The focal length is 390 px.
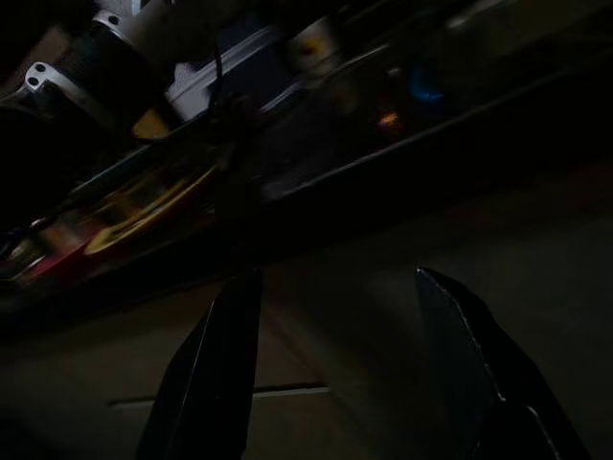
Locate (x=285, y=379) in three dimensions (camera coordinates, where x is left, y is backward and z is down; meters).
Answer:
(0.025, -0.495, 0.207)

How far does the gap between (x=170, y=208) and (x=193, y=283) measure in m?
0.090

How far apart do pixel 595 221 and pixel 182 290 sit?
0.391 m

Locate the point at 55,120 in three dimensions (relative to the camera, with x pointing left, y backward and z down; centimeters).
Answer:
(15.2, -23.6, -5.9)

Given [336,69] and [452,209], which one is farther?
[336,69]

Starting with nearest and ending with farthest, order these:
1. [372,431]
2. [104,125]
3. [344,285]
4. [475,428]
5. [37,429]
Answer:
[475,428]
[104,125]
[344,285]
[372,431]
[37,429]

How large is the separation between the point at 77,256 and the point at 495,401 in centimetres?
63.9

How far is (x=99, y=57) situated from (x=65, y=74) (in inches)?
0.87

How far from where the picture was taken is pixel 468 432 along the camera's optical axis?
74 mm

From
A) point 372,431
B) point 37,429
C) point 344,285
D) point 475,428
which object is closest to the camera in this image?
point 475,428

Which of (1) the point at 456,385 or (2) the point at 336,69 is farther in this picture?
(2) the point at 336,69

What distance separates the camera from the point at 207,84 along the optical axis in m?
0.657

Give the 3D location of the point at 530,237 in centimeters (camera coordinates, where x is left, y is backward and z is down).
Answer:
(-16.0, -27.5, 1.4)

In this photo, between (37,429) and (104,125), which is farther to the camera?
(37,429)

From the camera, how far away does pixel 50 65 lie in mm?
237

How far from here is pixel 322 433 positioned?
56.0cm

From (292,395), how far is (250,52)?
0.537 m

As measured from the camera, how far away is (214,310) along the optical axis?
3.40 inches

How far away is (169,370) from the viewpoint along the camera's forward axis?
0.074m

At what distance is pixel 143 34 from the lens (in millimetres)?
250

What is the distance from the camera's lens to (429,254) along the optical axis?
310 millimetres

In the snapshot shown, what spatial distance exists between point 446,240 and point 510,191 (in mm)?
60

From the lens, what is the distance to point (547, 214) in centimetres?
26.1
